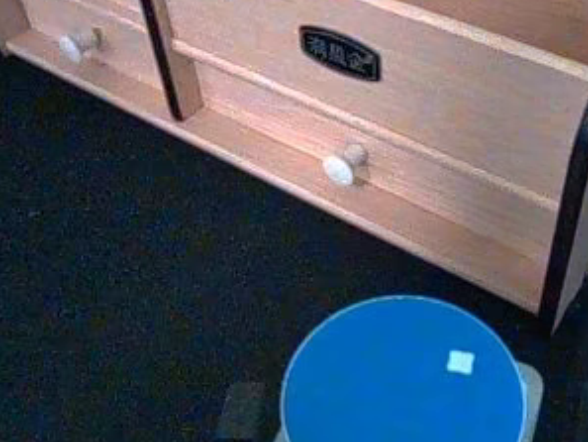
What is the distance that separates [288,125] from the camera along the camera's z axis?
290 mm

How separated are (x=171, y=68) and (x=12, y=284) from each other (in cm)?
9.4

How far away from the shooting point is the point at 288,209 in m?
0.290

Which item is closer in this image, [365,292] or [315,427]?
[315,427]

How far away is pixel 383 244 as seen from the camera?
274 mm

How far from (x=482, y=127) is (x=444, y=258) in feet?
0.181

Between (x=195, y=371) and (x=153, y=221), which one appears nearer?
(x=195, y=371)

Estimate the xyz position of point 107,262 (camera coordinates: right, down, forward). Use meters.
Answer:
(-0.064, 0.014, 0.282)

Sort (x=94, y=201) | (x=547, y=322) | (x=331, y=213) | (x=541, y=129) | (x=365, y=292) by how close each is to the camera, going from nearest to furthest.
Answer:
(x=541, y=129) < (x=547, y=322) < (x=365, y=292) < (x=331, y=213) < (x=94, y=201)

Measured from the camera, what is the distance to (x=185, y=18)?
27.9 cm

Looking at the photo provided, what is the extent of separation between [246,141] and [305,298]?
75 millimetres

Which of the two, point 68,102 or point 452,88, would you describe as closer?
point 452,88

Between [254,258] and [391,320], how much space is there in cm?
10.3

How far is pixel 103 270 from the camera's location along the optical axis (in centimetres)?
28.0

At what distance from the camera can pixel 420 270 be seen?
0.869 ft

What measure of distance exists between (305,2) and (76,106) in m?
0.145

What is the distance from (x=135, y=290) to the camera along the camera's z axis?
27.3 centimetres

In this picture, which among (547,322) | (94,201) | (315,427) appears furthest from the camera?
(94,201)

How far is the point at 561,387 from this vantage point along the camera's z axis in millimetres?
230

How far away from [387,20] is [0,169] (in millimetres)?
178

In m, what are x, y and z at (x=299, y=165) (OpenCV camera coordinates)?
(0.003, -0.021, 0.293)

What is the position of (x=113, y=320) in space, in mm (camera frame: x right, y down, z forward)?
(-58, 32, 266)

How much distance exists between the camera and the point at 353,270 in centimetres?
26.8
